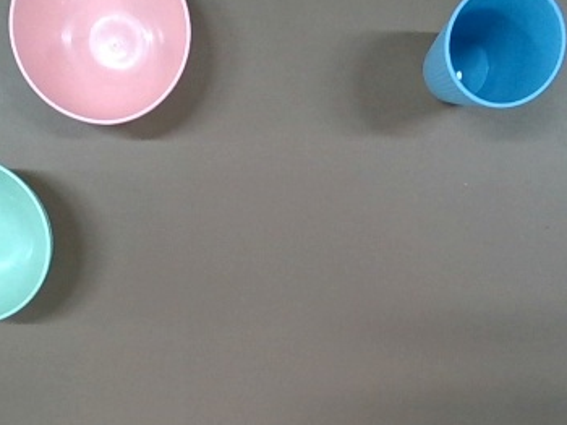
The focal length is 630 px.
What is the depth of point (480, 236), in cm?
55.4
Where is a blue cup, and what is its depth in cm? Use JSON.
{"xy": [499, 52], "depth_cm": 50.1}
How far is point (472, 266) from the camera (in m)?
0.560
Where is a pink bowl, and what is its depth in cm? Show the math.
Position in the image: (99, 23)
Edge pixels: (10, 28), (190, 28)
Size in the image = 190 - 10 = 180 px
Physical size ≈ 13.4 cm
Distance = focal length · physical size / size in the image = 630 · 13.4 / 180 = 46.9 cm
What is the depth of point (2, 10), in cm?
51.0
